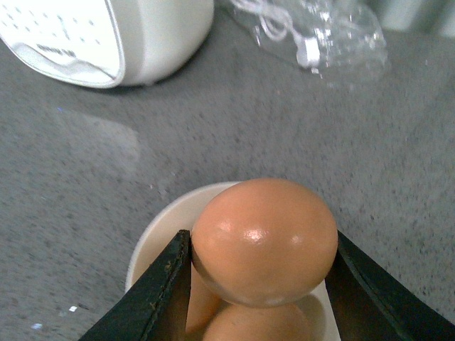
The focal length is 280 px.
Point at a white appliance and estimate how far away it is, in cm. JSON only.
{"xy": [87, 42], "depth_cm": 25.3}
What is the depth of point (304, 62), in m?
0.344
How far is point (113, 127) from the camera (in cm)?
28.7
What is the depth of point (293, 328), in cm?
14.0
